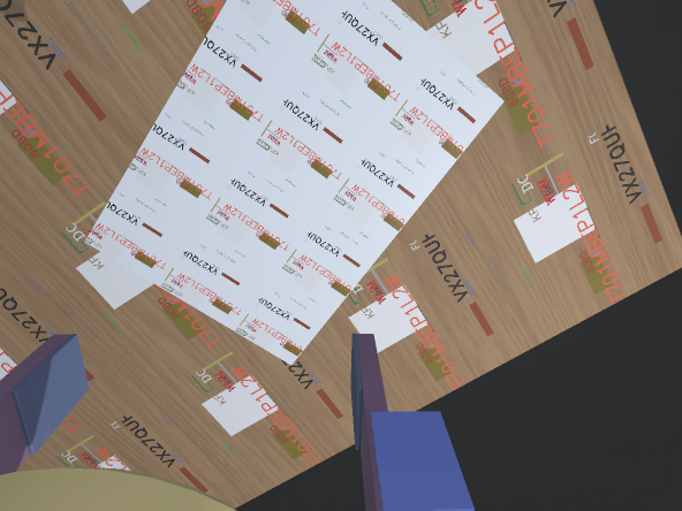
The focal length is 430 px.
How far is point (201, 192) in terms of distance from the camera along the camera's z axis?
14.12 inches

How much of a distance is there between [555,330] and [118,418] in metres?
0.433

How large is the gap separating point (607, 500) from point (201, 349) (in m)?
1.697

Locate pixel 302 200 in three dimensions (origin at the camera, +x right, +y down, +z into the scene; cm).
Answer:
(-3.2, -4.6, 36.3)

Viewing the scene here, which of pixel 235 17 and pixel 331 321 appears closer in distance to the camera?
pixel 235 17

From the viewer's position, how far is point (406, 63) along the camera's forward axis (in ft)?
1.087

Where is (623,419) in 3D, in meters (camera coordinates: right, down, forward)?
(0.909, 0.527, 1.380)

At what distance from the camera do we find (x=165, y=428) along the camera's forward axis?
43.4cm

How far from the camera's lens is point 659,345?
4.244 feet

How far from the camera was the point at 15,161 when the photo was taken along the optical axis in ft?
1.136

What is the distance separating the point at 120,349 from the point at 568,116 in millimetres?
439

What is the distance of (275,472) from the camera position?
1.500ft

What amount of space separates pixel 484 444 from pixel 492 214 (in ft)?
4.113

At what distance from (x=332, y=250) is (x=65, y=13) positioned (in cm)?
26.2

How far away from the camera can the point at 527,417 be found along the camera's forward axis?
136.4 cm

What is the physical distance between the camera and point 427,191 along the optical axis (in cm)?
36.4

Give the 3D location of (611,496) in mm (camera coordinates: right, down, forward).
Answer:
(936, 836, 1488)

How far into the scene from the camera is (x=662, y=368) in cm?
132.1

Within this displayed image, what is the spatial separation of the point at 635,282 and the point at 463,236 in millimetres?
172

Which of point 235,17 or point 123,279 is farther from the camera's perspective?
point 123,279
